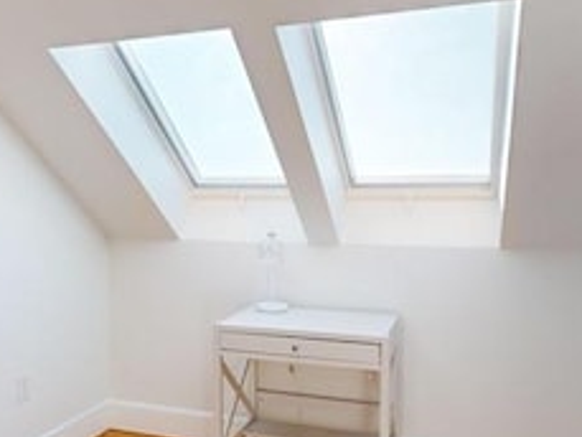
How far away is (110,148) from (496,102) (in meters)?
1.64

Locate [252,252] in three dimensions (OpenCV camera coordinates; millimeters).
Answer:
(-218, 175, 3090)

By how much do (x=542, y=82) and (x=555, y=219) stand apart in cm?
75

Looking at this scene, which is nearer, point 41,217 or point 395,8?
point 395,8

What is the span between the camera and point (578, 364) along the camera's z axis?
2.70 meters

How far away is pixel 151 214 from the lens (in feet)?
9.95

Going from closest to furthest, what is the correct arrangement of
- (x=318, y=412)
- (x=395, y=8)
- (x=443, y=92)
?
(x=395, y=8) < (x=443, y=92) < (x=318, y=412)

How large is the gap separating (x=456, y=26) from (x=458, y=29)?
2 cm

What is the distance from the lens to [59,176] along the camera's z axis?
2.84 m

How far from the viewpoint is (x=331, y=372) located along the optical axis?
3001 millimetres

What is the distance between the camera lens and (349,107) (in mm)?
2686

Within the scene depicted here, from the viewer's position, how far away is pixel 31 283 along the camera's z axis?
2.69m

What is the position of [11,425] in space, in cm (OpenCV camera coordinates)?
(-126, 92, 259)

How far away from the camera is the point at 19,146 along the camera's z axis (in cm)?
259

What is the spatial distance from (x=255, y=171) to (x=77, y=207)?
94 centimetres

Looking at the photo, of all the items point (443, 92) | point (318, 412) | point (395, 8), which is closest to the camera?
point (395, 8)

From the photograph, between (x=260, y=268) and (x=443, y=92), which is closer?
(x=443, y=92)

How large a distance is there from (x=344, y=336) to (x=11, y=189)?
1.58m

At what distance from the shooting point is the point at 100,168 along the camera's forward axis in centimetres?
274

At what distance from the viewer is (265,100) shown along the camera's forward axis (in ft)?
7.45

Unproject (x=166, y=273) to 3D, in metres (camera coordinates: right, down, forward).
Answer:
(-0.70, 0.30, 3.24)

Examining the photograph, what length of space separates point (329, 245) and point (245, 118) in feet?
2.45

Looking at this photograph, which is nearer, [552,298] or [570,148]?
[570,148]
